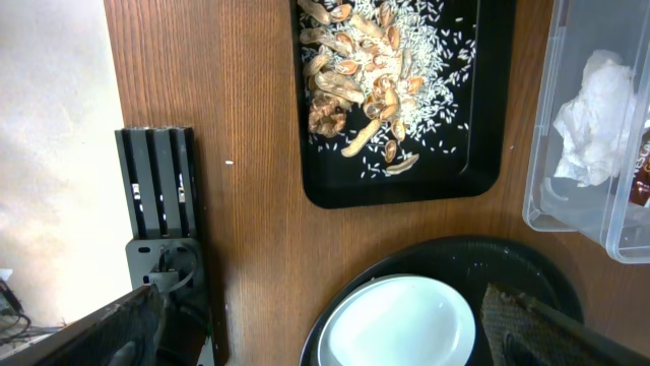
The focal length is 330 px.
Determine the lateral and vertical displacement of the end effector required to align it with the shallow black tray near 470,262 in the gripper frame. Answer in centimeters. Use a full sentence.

Aligning the claw with the shallow black tray near 470,262 in gripper coordinates takes 16.7 centimeters right and 17.5 centimeters down.

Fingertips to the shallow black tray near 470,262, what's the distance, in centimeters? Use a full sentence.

Measured from the fingertips, the shallow black tray near 470,262 is 33.3 centimeters away.

